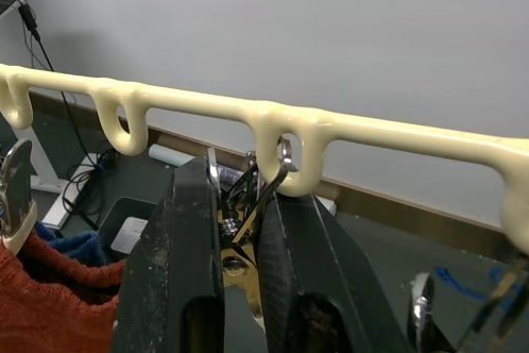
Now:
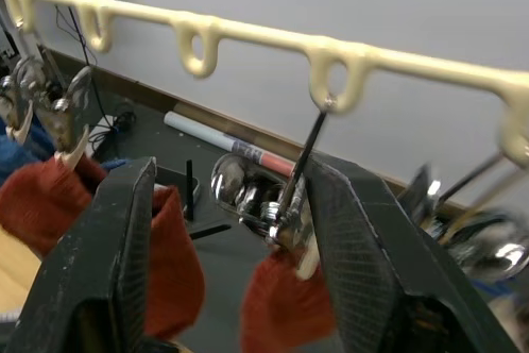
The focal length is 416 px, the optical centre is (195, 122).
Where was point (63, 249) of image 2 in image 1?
on the gripper
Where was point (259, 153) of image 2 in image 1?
hidden
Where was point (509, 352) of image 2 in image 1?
on the gripper
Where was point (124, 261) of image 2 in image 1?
on the gripper
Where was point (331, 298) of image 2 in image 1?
on the gripper
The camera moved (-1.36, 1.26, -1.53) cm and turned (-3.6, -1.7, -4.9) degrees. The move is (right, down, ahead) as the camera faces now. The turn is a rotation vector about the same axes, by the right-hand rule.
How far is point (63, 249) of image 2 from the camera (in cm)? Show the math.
Match in image 1: it moves with the camera, so can't triangulate
Depth ≈ 6.7 cm
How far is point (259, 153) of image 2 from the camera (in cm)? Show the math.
Match in image 1: hidden, so can't triangulate
Depth ≈ 120.4 cm
